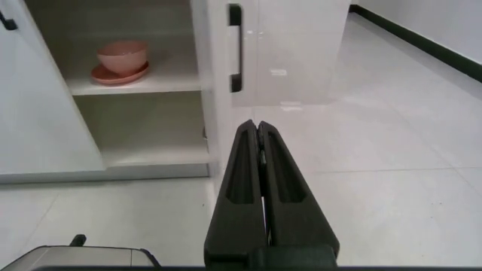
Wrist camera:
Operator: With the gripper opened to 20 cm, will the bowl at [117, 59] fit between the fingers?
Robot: Yes
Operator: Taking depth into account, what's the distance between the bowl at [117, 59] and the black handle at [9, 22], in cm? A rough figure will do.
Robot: 23
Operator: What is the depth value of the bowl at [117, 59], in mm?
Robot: 673
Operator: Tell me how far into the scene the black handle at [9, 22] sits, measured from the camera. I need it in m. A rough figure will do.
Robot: 0.53
